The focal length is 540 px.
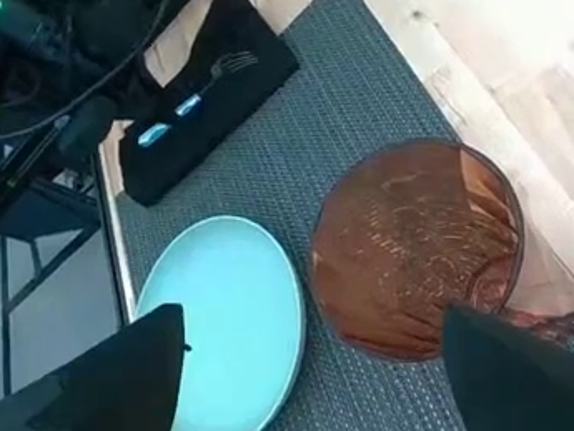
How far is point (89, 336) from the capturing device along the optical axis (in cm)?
211.0

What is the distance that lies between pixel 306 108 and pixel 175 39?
0.266 meters

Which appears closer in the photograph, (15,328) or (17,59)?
(17,59)

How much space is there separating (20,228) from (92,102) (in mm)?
2410

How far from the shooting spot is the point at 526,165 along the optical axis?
1.166ft

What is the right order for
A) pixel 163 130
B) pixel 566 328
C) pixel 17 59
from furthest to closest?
pixel 163 130 → pixel 17 59 → pixel 566 328

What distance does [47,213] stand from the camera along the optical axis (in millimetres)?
2309

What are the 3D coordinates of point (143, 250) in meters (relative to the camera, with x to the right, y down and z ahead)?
(-0.157, 0.039, 0.584)

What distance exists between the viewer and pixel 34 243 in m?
2.635

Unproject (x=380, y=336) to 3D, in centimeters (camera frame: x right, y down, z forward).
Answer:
(3.6, 4.7, 21.1)

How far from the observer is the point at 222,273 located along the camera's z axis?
0.482 metres

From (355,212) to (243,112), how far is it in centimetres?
32.0

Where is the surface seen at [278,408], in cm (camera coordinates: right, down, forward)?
(-0.6, 14.1, 39.0)

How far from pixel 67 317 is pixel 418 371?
2.176 meters

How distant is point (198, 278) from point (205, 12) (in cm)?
33.3

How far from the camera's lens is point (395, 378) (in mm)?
367

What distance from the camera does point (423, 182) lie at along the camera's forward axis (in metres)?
0.221

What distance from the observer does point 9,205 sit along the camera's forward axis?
0.839 m

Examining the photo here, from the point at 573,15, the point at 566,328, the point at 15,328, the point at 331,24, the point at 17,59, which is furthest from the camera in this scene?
the point at 15,328

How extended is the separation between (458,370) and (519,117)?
310 mm

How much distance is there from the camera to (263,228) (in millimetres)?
438

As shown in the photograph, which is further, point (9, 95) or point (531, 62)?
point (9, 95)

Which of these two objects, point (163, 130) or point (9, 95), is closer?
point (9, 95)
